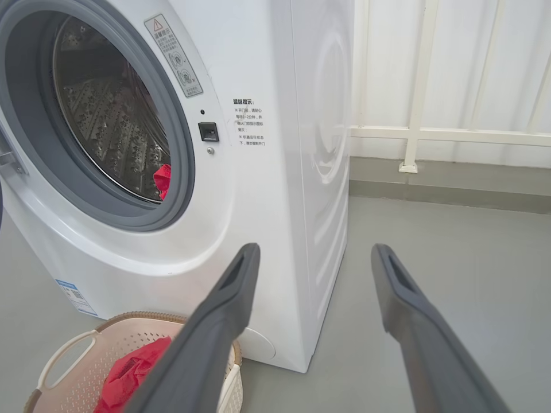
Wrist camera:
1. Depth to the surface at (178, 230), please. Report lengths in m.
0.427
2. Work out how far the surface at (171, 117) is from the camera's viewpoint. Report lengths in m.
0.323
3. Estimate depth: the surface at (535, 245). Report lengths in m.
0.704
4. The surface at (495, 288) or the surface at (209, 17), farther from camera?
surface at (495, 288)
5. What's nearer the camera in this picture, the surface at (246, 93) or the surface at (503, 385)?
surface at (246, 93)
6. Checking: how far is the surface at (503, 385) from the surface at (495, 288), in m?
0.247
